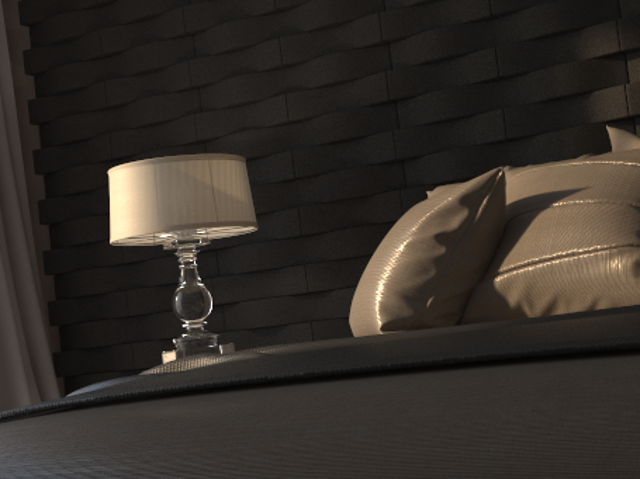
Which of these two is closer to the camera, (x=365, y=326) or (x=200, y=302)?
(x=365, y=326)

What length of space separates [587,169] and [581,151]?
37.3 inches

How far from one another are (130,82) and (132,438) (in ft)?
9.56

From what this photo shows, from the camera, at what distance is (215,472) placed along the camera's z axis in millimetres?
1795

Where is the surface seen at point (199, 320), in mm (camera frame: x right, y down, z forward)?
(-376, 256, 3906)

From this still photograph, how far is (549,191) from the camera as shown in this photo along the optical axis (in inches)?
111

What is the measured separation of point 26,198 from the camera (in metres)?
4.96

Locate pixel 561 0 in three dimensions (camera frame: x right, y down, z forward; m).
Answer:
(0.75, -0.74, 3.77)

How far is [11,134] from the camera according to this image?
4.97 m

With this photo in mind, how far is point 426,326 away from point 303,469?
43.4 inches

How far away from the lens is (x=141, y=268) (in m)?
4.69

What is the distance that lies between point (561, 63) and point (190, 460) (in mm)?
2350

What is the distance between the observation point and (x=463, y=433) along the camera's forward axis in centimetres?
162

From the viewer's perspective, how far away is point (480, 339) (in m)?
2.04

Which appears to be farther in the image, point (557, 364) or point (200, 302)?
point (200, 302)

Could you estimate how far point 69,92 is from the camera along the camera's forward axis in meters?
4.88

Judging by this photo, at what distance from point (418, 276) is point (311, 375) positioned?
2.81ft

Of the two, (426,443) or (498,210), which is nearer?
(426,443)

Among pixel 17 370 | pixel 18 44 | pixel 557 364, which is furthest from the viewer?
pixel 18 44

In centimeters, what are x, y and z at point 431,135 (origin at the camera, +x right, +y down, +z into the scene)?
(37, -34, 404)

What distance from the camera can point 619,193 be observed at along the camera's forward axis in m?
2.70

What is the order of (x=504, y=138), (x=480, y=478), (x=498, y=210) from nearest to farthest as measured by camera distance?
(x=480, y=478)
(x=498, y=210)
(x=504, y=138)

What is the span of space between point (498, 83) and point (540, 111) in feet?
0.60
